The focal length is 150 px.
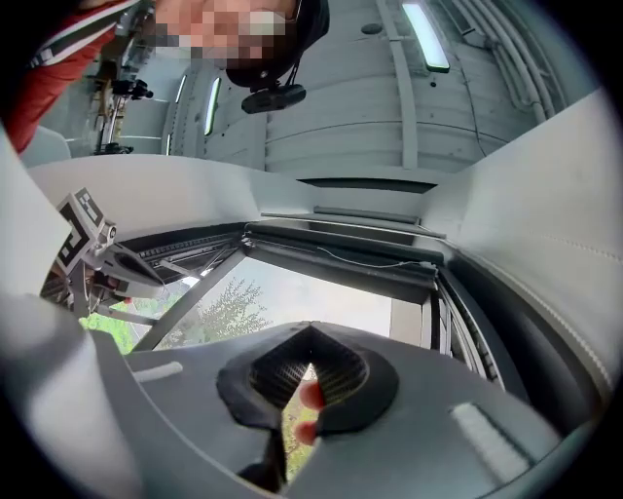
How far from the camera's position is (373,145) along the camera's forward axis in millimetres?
1116

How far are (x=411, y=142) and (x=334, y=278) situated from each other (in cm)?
118.1

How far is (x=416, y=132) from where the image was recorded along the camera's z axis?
78.3cm

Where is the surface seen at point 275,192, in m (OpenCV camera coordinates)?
(-0.185, -0.307, 0.745)

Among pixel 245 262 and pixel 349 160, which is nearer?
pixel 245 262

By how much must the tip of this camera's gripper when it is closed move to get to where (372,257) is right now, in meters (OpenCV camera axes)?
(0.159, -0.034, 0.243)

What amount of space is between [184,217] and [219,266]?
0.211 metres

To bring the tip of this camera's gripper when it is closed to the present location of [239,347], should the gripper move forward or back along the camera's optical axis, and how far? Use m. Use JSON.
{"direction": "back", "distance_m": 0.040}

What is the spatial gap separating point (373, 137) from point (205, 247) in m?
1.514

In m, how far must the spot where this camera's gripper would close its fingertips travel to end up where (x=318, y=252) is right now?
0.310

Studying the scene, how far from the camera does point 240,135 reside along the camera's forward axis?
72.29 inches

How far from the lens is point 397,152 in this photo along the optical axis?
3.382 feet

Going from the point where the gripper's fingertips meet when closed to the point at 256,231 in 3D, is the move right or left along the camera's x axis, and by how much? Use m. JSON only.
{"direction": "left", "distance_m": 0.208}

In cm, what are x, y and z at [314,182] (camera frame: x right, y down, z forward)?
(3.9, -64.6, 134.1)

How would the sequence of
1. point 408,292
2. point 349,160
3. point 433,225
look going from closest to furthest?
point 408,292 < point 433,225 < point 349,160

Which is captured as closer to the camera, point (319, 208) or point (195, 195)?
point (195, 195)

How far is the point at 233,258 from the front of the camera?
1.785 feet

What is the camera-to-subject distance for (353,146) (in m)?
1.202

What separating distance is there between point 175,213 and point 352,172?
1.171 metres

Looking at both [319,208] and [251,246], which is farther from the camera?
[319,208]

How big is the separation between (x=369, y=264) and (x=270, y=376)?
0.326 metres

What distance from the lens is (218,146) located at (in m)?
2.155

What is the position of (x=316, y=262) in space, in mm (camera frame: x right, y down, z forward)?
(17, 36, 423)

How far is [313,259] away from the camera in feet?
1.393

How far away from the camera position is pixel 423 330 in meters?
0.241

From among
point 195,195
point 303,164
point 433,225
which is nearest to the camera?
point 195,195

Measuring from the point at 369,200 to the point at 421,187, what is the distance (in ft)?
1.476
